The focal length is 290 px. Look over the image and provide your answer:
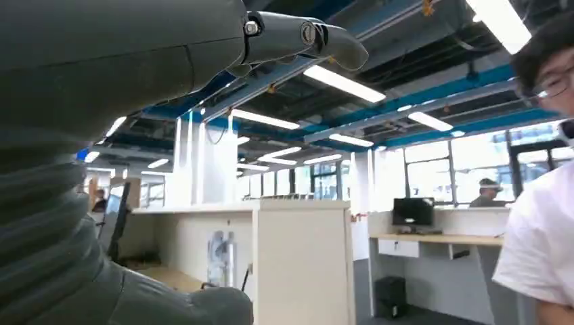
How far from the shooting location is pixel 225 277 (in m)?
0.809
